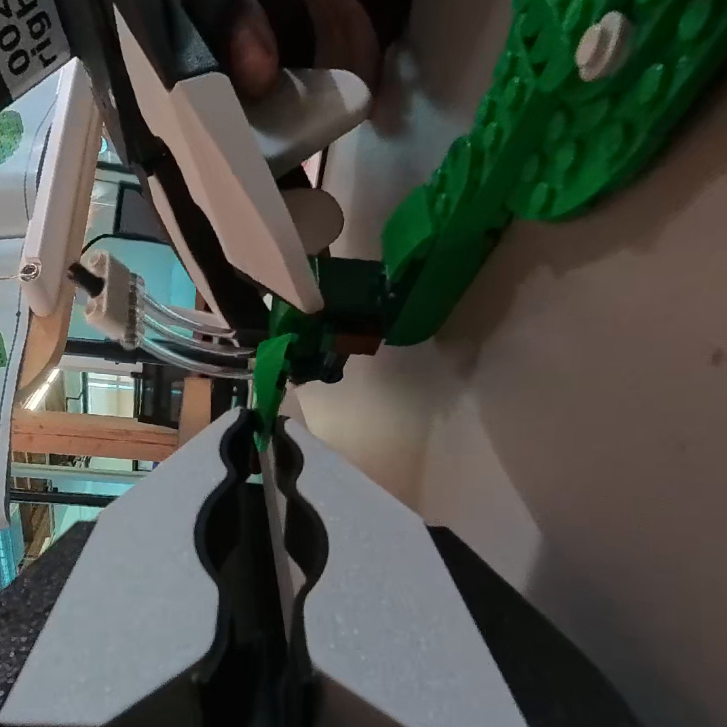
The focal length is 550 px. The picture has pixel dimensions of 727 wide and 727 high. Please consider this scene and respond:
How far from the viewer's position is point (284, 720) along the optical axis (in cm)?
26.5

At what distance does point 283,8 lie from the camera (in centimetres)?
17.3

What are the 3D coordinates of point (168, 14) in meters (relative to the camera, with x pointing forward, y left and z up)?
(0.152, 0.052, 0.085)

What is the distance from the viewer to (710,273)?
0.089 m

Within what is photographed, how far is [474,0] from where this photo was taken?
0.180 m

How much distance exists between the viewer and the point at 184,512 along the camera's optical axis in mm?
90

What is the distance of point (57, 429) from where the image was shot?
2558 millimetres

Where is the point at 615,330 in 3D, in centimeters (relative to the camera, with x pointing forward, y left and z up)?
(10.2, -3.9, 0.3)

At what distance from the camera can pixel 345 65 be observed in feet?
0.705

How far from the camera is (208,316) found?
0.382 meters

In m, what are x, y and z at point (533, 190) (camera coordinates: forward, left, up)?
(0.121, -0.030, 0.030)

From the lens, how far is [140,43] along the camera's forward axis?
15.4cm
